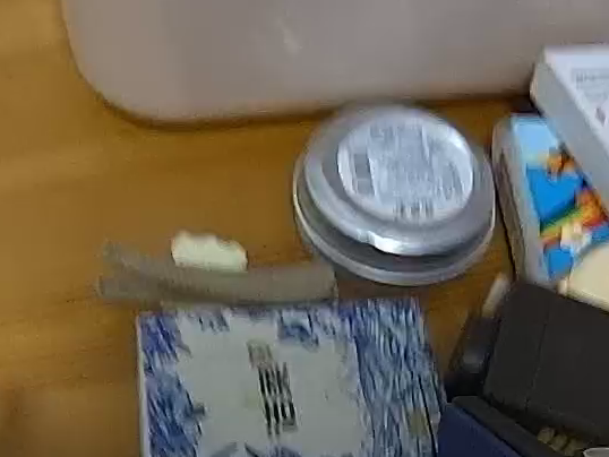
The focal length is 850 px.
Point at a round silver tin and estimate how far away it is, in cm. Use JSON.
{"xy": [391, 192], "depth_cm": 20.5}
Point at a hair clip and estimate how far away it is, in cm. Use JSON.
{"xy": [212, 282], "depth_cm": 20.1}
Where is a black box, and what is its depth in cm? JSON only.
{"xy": [566, 372], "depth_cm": 16.1}
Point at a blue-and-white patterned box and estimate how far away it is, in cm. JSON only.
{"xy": [283, 413], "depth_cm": 16.5}
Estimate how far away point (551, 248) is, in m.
0.195
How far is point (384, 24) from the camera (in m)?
0.213
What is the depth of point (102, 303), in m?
0.207
